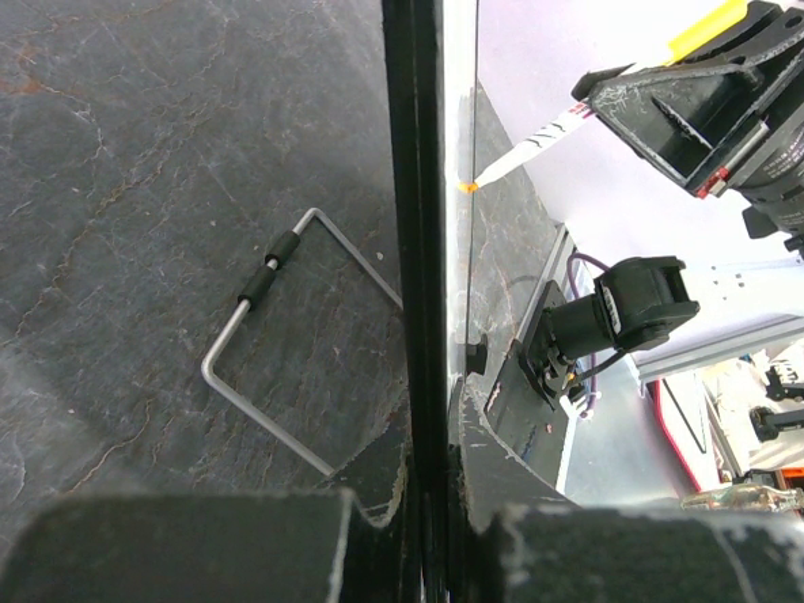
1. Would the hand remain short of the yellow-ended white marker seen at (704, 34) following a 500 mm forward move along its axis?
no
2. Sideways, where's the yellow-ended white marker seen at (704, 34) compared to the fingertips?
140 mm to the right.
